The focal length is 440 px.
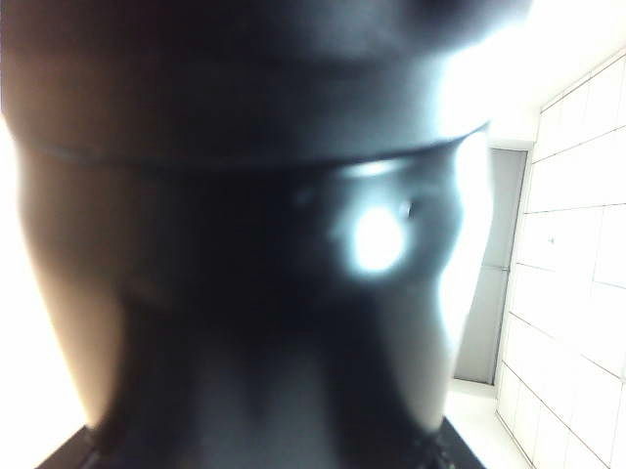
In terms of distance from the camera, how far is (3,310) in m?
0.361

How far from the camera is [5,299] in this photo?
363 millimetres

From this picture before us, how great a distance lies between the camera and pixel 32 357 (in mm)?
403

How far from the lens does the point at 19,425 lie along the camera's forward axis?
39.4cm

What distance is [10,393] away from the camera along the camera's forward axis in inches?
14.96

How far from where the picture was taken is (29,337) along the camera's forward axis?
39.6 cm
